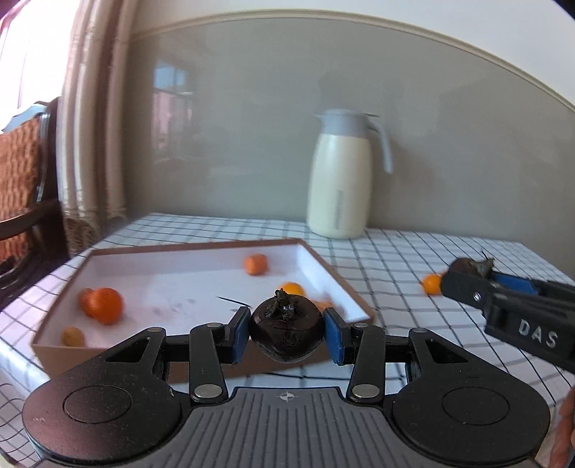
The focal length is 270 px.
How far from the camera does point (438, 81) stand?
0.516 m

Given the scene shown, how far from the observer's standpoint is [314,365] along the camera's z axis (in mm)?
238

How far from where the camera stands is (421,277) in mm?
418

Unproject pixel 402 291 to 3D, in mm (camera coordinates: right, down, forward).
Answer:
(173, 65, 374)

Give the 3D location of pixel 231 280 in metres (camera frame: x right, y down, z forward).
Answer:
(-0.078, 0.046, 0.371)

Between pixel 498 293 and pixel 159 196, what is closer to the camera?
pixel 498 293

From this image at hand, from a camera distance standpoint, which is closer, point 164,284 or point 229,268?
point 164,284

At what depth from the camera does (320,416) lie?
5.2 cm

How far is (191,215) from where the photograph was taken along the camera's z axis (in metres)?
0.694

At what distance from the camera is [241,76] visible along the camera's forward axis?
0.561m

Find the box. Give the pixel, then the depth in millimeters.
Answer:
(201,248), 381 millimeters

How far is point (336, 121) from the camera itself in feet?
1.613

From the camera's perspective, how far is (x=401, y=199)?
0.638 metres

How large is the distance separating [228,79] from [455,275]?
25.82 inches

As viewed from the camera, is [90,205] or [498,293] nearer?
[498,293]

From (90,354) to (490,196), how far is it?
90.7cm

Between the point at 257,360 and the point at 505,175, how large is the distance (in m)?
0.823

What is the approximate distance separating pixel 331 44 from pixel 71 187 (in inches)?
29.95
